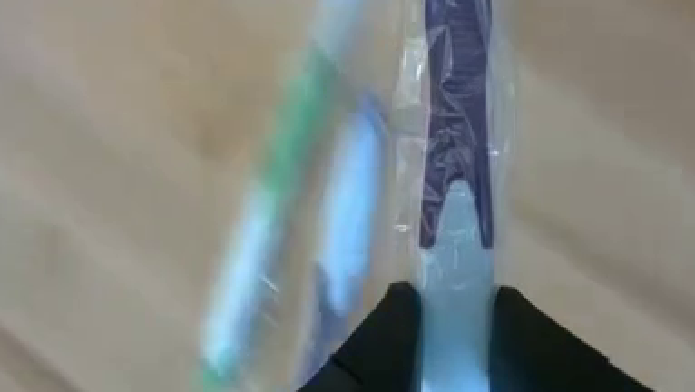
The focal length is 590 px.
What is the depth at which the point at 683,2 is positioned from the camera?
0.19m

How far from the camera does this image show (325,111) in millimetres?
203

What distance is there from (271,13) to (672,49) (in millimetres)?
139

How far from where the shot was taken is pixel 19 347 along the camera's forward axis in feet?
0.68

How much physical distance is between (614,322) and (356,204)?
0.09 metres

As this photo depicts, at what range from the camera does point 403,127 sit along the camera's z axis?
199mm

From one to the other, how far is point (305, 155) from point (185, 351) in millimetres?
77

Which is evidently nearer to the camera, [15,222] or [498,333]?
[498,333]

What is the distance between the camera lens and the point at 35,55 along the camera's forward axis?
22.2 centimetres

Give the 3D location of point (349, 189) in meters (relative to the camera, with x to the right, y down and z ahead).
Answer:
(0.001, -0.002, 0.198)

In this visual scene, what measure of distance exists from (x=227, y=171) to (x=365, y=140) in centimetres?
4.9

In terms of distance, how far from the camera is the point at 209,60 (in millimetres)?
212

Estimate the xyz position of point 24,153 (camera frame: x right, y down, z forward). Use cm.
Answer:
(-11.4, -1.5, 21.7)

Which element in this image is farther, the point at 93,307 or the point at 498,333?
the point at 93,307

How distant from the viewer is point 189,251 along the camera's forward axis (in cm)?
20.4

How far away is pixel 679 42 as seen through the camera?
0.625 ft
